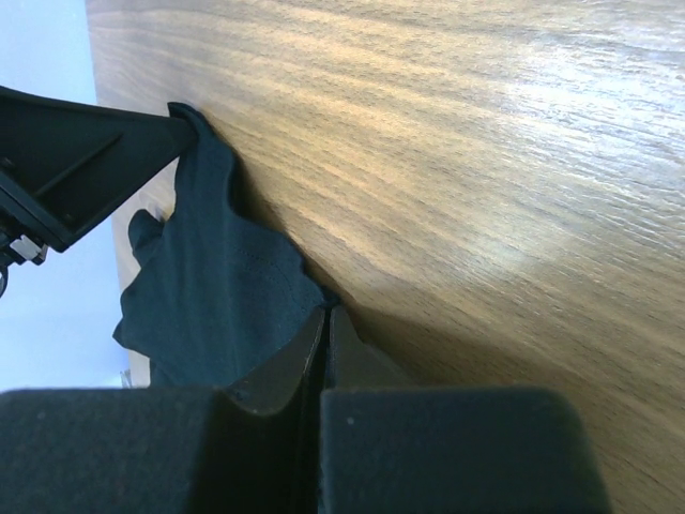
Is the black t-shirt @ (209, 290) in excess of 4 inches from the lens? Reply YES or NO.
YES.
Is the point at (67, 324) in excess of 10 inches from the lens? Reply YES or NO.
YES.
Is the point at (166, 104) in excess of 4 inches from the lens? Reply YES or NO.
YES.
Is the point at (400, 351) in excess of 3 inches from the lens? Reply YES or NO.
YES.
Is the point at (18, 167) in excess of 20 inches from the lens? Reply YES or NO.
NO.
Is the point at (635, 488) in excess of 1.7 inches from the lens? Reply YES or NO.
YES.
